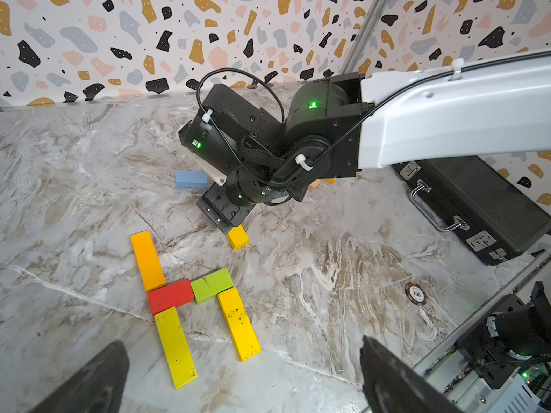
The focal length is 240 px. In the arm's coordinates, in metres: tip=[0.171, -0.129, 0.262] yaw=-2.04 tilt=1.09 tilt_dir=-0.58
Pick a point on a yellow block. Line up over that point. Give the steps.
Yellow block: pixel (243, 334)
Spot straight below the gripper: (202, 381)
Offset right in the picture ~ 0.050 m
Offset up in the picture ~ 0.051 m
Picture right, in the arm's axes = (cos(yaw), sin(yaw)) = (cos(-2.04), sin(-2.04)) = (-0.452, -0.892)
Picture up, in the arm's axes = (-sin(yaw), cos(yaw)) = (0.892, -0.452)
Move = offset right * picture right + offset up * picture up = 0.050 * (-0.452, -0.892) + 0.051 * (0.892, -0.452) = (0.023, -0.068) m
New position = tip + move = (0.171, -0.129) + (0.023, -0.068) = (0.194, -0.197) m
Distance to move = sqrt(0.023**2 + (-0.068)**2) = 0.072 m
Lined up to begin with (within 0.02 m)? 0.072 >= 0.02, so no
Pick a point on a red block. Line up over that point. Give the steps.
Red block: pixel (175, 294)
Spot straight below the gripper: (202, 381)
Offset right in the picture ~ -0.049 m
Offset up in the picture ~ 0.096 m
Picture right, in the arm's axes = (cos(yaw), sin(yaw)) = (cos(-2.04), sin(-2.04)) = (-0.452, -0.892)
Picture up, in the arm's axes = (-sin(yaw), cos(yaw)) = (0.892, -0.452)
Move = offset right * picture right + offset up * picture up = -0.049 * (-0.452, -0.892) + 0.096 * (0.892, -0.452) = (0.108, 0.000) m
New position = tip + move = (0.171, -0.129) + (0.108, 0.000) = (0.279, -0.129) m
Distance to move = sqrt(0.108**2 + 0.000**2) = 0.108 m
Lined up to begin with (within 0.02 m)? 0.108 >= 0.02, so no
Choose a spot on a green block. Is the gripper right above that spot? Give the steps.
Green block: pixel (217, 281)
Spot straight below the gripper: (202, 381)
Offset right in the picture ~ 0.011 m
Offset up in the picture ~ 0.119 m
Picture right, in the arm's axes = (cos(yaw), sin(yaw)) = (cos(-2.04), sin(-2.04)) = (-0.452, -0.892)
Picture up, in the arm's axes = (-sin(yaw), cos(yaw)) = (0.892, -0.452)
Move = offset right * picture right + offset up * picture up = 0.011 * (-0.452, -0.892) + 0.119 * (0.892, -0.452) = (0.101, -0.064) m
New position = tip + move = (0.171, -0.129) + (0.101, -0.064) = (0.272, -0.193) m
Distance to move = sqrt(0.101**2 + (-0.064)**2) = 0.120 m
Lined up (within 0.02 m)? 0.120 >= 0.02, so no
